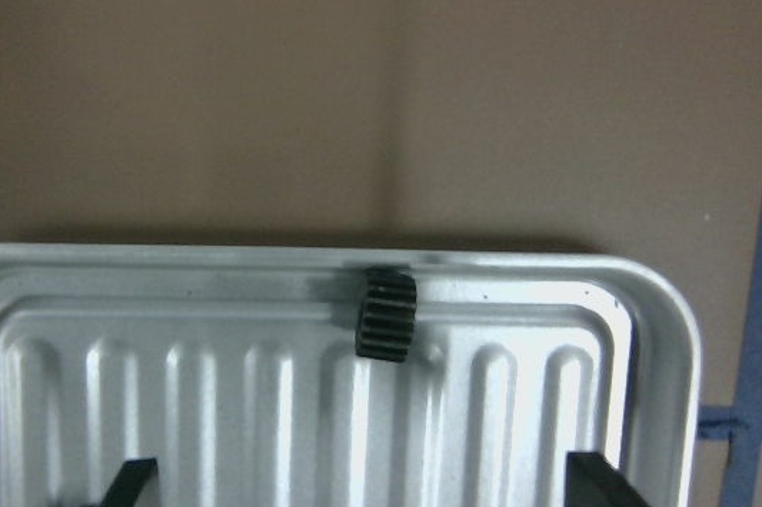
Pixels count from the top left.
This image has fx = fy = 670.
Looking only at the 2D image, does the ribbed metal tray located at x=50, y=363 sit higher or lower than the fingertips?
higher

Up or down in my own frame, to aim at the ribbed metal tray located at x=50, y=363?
up

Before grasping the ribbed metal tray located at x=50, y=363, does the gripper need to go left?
yes

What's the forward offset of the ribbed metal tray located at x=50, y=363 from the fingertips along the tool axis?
0.6 inches

